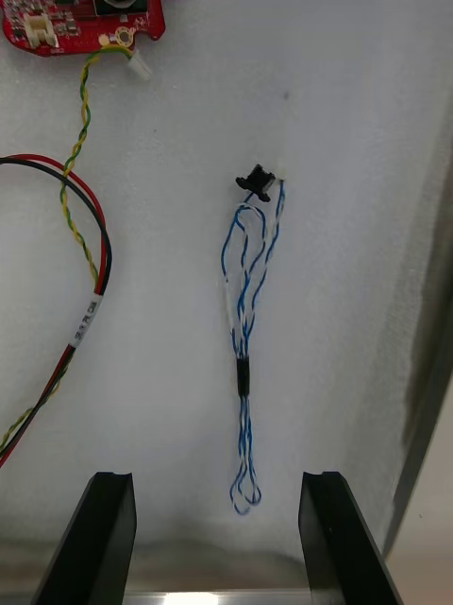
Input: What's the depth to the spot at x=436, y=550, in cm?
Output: I'd estimate 22.8 centimeters.
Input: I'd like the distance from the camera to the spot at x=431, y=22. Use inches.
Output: It's about 5.7 inches away.
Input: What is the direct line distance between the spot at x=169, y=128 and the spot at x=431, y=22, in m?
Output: It comes to 0.112 meters.
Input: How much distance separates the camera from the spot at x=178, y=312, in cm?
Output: I'd estimate 16.0 centimeters.
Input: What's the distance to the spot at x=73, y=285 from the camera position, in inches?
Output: It's roughly 5.9 inches from the lens.
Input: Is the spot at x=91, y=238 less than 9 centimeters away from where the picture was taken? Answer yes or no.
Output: No.
